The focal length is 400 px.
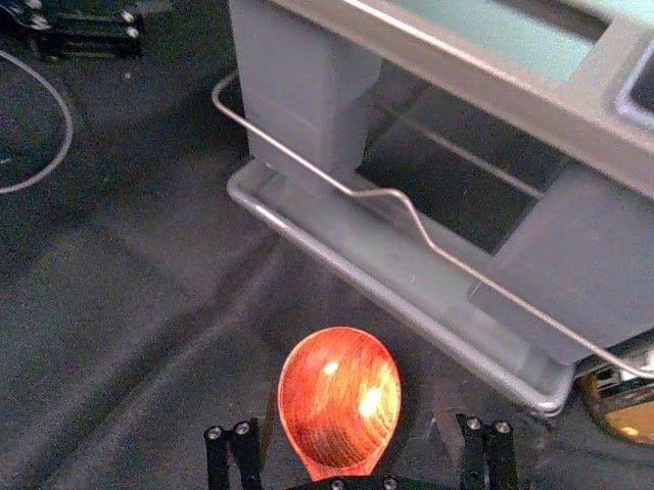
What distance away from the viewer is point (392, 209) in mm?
271

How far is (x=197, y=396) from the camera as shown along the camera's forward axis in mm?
211

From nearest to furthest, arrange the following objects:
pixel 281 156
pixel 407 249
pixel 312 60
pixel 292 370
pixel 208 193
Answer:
1. pixel 312 60
2. pixel 292 370
3. pixel 281 156
4. pixel 407 249
5. pixel 208 193

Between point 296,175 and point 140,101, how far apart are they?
182 mm

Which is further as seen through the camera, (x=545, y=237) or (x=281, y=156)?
(x=281, y=156)

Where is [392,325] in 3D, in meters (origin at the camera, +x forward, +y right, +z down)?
(0.238, 0.039, 0.047)

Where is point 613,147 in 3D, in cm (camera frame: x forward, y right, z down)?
(10.5, 7.6, -2.6)

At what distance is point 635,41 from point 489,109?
0.05m

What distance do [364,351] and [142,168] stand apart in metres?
0.20

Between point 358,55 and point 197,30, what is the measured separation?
0.28 m

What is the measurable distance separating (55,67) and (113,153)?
11.8cm

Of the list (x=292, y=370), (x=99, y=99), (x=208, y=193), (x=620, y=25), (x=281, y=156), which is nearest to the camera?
(x=620, y=25)

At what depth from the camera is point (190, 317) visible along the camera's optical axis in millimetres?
233

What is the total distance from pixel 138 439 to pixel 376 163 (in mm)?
234

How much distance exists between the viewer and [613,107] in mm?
105

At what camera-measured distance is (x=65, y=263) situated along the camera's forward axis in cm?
24.5

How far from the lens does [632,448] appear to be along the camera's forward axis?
209mm

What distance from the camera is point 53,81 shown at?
32.6 centimetres

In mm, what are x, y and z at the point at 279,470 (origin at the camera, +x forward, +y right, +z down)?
(196, -23, 110)

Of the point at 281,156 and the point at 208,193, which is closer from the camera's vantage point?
the point at 281,156

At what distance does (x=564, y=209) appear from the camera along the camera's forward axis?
136 mm

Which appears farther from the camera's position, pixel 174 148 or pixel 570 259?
pixel 174 148

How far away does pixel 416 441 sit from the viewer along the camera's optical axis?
0.677ft
